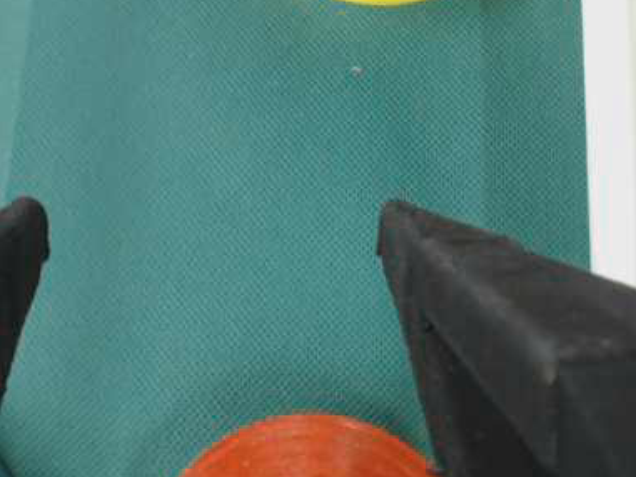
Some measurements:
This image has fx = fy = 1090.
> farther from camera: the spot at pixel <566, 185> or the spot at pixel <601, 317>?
spot at pixel <566, 185>
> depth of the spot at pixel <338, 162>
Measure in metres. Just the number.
0.273
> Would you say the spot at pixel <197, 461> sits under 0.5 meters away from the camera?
Yes
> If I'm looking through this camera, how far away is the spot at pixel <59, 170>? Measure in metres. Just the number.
0.266
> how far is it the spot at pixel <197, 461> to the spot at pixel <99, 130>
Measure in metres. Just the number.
0.087
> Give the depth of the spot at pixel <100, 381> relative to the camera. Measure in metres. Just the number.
0.256
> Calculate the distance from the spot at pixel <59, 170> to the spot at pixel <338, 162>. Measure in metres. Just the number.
0.070
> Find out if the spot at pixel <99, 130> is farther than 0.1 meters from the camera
Yes
